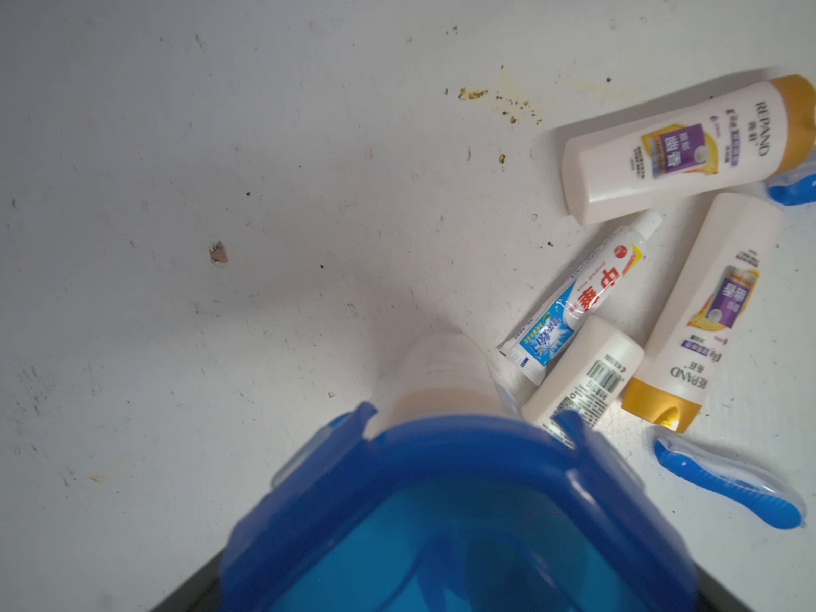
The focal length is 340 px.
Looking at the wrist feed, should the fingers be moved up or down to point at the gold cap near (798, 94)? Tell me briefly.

It has to go up to point at the gold cap near (798, 94).

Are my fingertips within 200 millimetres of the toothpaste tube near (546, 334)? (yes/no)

yes

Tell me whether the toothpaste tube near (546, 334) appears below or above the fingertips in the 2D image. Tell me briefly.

The toothpaste tube near (546, 334) appears above the fingertips in the 2D image.

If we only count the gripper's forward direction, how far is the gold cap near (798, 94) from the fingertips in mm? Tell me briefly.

124 millimetres along the approach axis.

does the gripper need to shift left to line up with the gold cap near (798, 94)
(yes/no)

no

